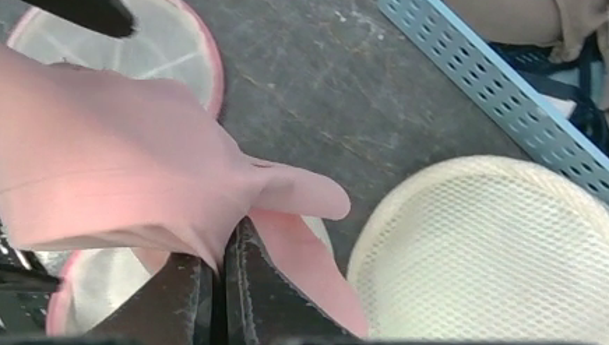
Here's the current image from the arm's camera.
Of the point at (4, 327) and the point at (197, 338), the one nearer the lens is the point at (197, 338).
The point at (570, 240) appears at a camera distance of 369 mm.
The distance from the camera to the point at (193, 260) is 110 mm.
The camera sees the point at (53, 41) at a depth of 426 mm.
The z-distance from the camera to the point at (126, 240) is 110 mm.
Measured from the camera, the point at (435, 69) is 459 mm away.
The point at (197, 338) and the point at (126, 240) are 39 mm apart.
